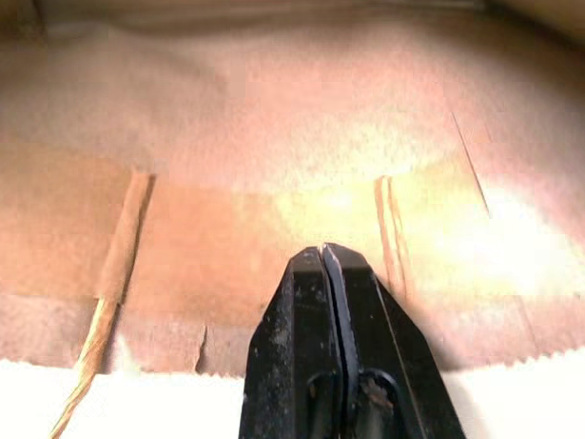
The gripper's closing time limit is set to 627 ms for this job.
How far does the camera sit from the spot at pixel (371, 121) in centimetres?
12.8
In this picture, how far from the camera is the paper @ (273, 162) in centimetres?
12.5
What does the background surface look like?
It is a brown, papery surface with a jagged lower edge above a white area.
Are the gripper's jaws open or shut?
The jaws are shut, with their tips together.
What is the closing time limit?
627 ms
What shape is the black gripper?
It tapers upward to a narrow, blunt tip.
